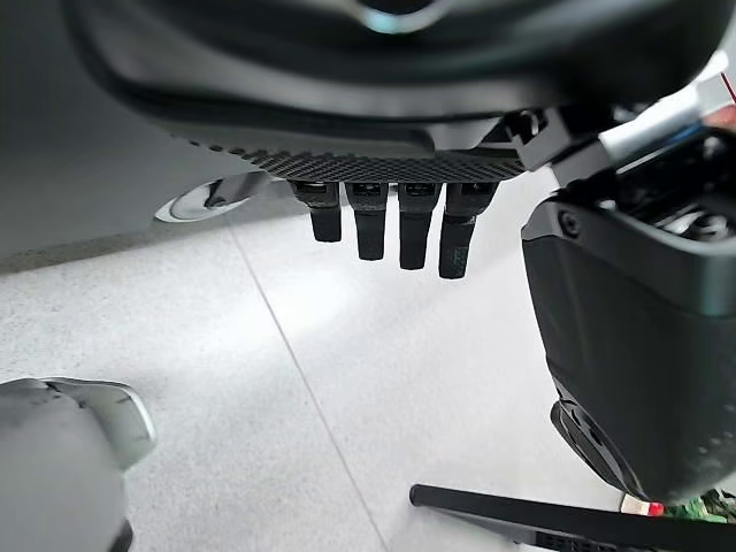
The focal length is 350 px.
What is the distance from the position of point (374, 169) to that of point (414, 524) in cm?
58.5

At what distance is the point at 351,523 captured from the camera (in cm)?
46.6

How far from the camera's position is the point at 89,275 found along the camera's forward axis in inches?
14.55

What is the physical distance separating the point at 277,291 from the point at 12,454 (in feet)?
1.16

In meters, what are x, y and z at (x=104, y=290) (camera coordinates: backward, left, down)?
(-0.374, 0.305, 0.001)

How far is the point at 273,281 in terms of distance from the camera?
500 mm

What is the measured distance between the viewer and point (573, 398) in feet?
0.26

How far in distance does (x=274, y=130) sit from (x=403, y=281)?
0.62 metres

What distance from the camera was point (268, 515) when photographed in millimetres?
410

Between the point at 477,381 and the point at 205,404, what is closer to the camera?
the point at 205,404

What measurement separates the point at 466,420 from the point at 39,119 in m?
0.68

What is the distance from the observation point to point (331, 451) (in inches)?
18.81

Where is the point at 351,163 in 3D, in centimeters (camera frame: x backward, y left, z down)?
(-8.1, 0.8, -2.9)

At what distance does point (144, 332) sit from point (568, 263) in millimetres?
446

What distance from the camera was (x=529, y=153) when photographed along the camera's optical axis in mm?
62

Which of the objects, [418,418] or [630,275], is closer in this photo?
[630,275]

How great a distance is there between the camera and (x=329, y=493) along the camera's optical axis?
0.46 metres

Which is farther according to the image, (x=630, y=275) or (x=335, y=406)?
(x=335, y=406)

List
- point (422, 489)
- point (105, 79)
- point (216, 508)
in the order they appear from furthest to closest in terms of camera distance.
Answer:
point (422, 489) → point (216, 508) → point (105, 79)

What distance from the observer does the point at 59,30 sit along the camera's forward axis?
146 mm

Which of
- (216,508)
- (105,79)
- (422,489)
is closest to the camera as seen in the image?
(105,79)

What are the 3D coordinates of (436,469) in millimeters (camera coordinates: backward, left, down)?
(-583, -81, 299)

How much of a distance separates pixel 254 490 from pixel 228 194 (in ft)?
1.12
